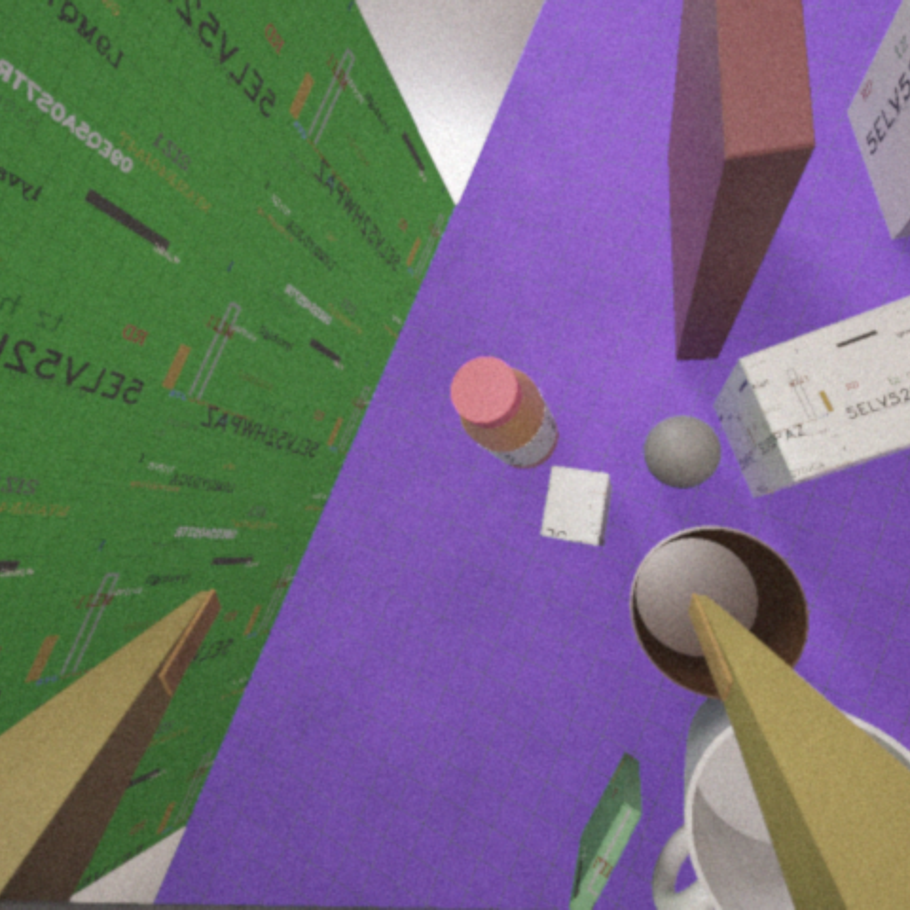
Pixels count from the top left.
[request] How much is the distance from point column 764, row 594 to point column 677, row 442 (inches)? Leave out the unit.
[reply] 3.4
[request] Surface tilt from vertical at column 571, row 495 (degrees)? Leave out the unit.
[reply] 90
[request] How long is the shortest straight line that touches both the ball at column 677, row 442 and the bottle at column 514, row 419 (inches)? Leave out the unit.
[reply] 2.0
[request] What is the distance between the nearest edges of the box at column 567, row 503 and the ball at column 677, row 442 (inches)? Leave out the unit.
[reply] 0.8
